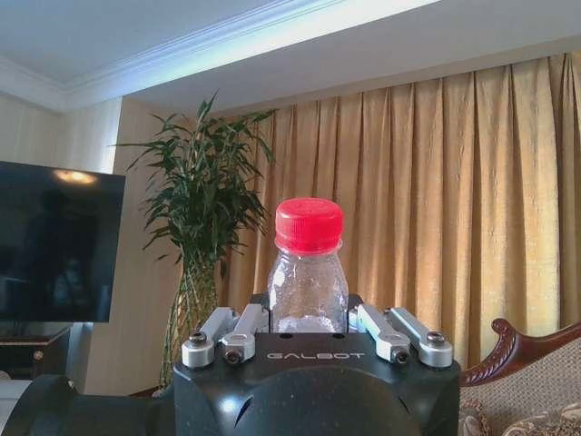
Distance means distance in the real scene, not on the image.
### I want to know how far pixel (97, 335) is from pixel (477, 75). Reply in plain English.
The distance from pixel (97, 335) to pixel (477, 75) is 2.974 meters.

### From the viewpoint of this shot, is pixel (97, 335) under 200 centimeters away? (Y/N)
N

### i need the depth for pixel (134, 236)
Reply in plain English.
The estimated depth of pixel (134, 236) from the camera is 2.685 meters.

